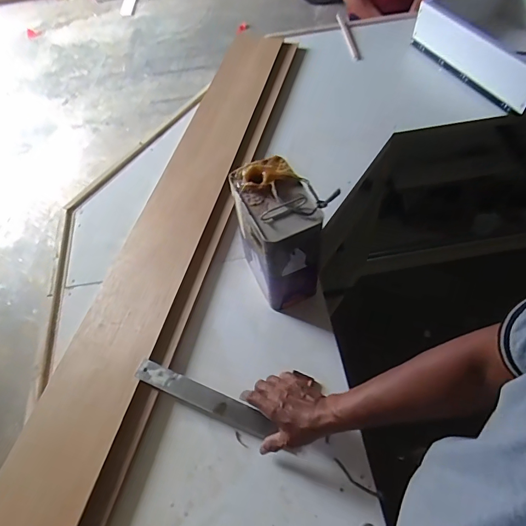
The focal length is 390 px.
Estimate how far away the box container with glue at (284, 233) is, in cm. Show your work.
Edges: (278, 155), (278, 311)
Real size: about 28.9 cm
Size in pixels = 311 - 155 = 156 px
Distance = focal length * real size / size in pixels = 390 * 28.9 / 156 = 72.2 cm
